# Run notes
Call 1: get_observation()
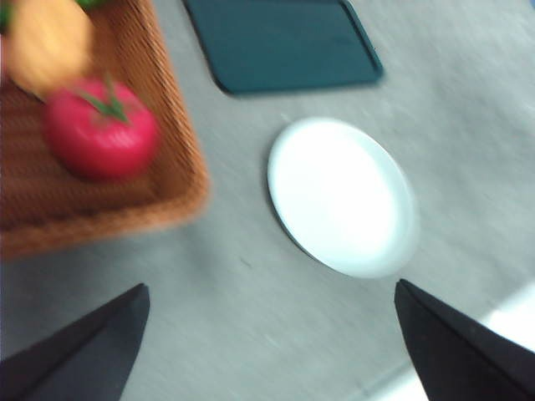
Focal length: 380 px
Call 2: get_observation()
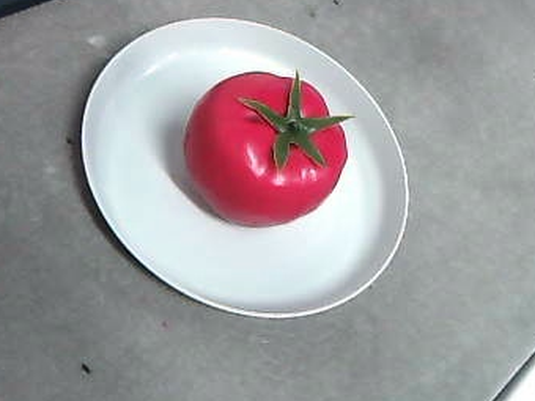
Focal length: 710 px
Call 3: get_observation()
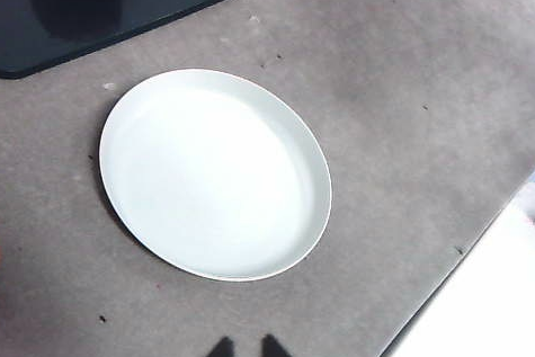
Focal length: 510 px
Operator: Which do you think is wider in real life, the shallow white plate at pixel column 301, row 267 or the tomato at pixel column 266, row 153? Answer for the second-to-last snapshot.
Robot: The shallow white plate
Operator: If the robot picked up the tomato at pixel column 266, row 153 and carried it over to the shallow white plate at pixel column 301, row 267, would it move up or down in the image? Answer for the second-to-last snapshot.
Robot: Down
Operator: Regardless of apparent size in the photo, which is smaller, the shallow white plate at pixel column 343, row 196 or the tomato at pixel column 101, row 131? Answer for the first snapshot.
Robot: The tomato
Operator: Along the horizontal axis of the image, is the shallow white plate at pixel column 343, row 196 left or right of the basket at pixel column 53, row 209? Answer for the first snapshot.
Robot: Right
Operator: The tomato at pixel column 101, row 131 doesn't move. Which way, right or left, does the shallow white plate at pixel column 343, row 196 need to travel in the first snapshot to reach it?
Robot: Left
